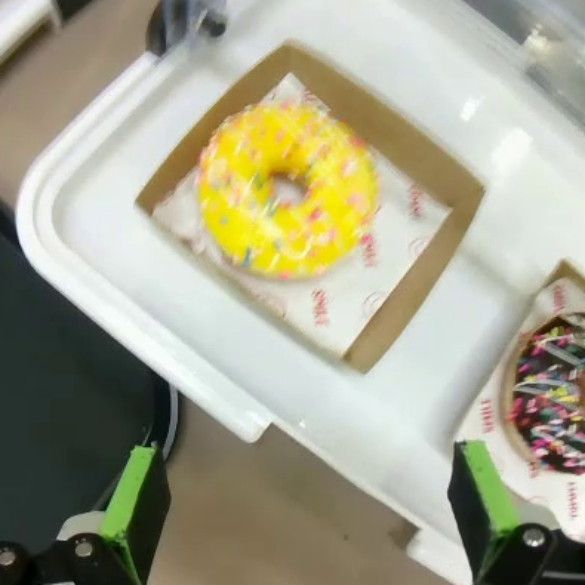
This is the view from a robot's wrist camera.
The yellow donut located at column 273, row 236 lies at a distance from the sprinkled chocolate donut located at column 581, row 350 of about 17.8 cm.
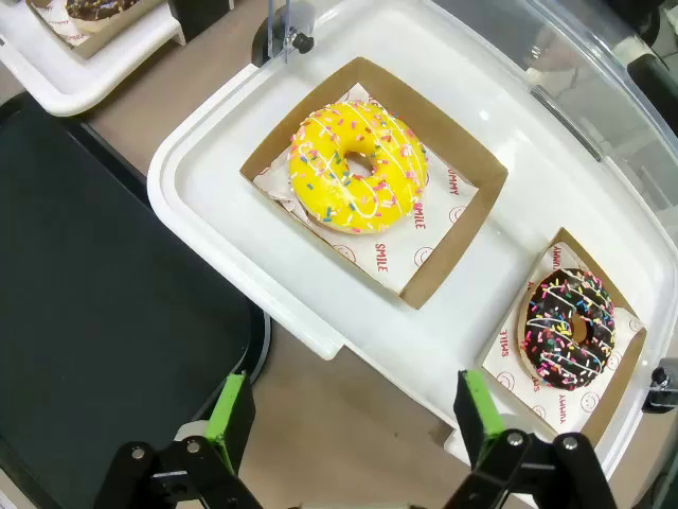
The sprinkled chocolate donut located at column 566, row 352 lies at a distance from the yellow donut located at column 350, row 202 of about 18.3 cm.
